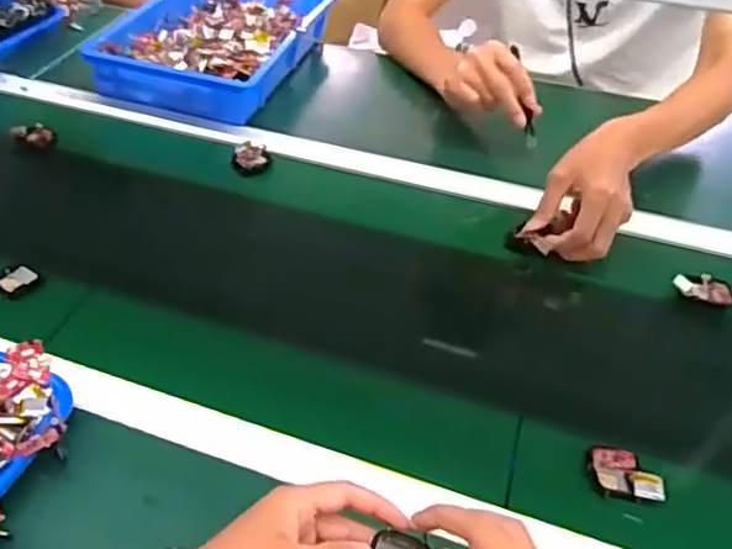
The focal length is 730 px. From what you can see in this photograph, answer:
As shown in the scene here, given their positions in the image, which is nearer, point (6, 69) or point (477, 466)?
point (477, 466)

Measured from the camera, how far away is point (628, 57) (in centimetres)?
112.5

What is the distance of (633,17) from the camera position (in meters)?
1.095

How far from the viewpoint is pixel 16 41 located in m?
0.945

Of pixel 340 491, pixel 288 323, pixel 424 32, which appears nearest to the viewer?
pixel 340 491

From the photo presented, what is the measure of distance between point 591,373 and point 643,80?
0.512m

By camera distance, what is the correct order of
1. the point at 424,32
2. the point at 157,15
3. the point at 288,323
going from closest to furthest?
the point at 288,323, the point at 157,15, the point at 424,32

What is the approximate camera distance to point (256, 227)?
0.840m

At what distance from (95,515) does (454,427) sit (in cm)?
30.0

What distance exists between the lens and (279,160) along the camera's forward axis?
0.852 metres

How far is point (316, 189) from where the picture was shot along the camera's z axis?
0.864 meters

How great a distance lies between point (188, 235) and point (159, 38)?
0.343 m

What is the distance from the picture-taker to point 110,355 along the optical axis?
62.6 centimetres

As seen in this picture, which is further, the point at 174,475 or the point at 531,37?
the point at 531,37

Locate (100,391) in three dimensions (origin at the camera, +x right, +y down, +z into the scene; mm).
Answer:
(-219, 96, 563)

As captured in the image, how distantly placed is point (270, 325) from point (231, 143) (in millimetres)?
219

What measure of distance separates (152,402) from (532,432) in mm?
312

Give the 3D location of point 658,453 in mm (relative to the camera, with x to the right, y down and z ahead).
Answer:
(358, 231, 1003)

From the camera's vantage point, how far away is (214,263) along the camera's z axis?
0.813 meters

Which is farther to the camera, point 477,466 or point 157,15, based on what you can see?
point 157,15

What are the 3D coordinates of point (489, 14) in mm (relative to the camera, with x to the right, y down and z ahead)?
(165, -375, 1143)

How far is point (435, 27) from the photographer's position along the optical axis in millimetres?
1136

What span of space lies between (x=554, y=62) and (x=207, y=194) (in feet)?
1.925
